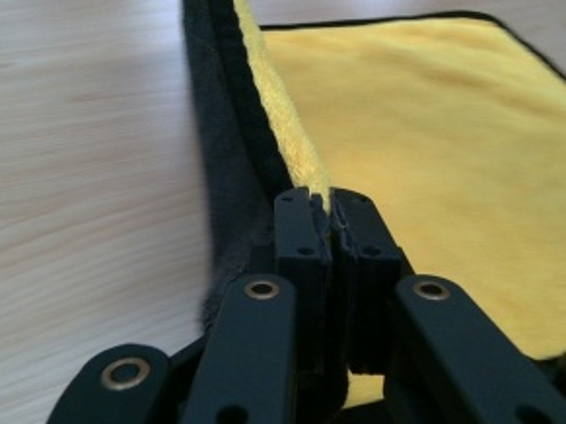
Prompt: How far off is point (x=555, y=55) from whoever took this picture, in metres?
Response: 0.347

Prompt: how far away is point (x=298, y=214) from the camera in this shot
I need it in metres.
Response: 0.099

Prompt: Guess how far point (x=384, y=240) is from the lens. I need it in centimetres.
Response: 8.7

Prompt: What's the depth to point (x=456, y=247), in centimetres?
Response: 20.9

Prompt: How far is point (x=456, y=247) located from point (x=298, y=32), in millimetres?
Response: 222

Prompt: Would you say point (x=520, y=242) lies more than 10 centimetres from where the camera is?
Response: yes

